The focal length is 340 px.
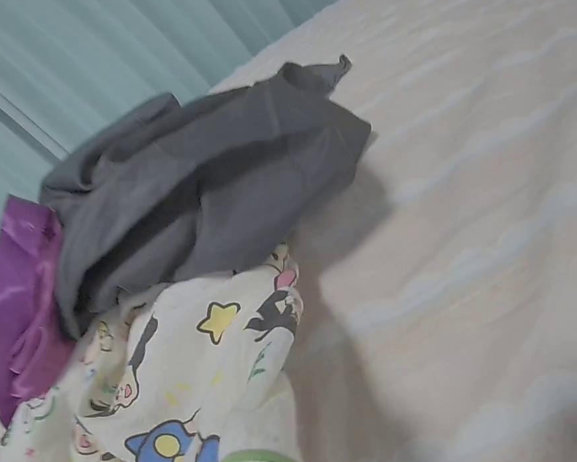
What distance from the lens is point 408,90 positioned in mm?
321

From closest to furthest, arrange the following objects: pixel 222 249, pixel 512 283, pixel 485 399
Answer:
pixel 485 399, pixel 512 283, pixel 222 249

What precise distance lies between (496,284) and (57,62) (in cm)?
153.0

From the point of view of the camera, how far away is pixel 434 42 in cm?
37.2

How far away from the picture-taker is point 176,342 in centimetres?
15.3

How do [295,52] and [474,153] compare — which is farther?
[295,52]

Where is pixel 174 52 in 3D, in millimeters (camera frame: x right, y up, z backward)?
(-399, 696, -1245)

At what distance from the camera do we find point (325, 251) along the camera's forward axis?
0.735 ft

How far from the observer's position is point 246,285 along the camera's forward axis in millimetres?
170

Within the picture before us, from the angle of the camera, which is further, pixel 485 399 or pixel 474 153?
pixel 474 153

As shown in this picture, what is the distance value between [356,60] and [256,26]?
0.998 m

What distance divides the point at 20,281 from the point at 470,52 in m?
0.425

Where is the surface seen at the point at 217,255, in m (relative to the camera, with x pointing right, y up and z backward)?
(-0.036, -0.012, -0.176)

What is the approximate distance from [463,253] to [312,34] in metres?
0.729

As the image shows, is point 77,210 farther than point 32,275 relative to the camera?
Yes

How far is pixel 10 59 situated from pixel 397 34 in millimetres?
1382

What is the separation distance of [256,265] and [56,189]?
211 millimetres

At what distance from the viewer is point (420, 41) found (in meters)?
0.395

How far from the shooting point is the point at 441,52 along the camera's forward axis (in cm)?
34.5

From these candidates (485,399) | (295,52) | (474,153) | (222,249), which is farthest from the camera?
(295,52)

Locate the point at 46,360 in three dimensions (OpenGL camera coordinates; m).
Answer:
(-0.163, -0.080, -0.184)

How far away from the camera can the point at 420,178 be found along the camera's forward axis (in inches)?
8.93

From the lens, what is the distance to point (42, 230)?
0.721 ft
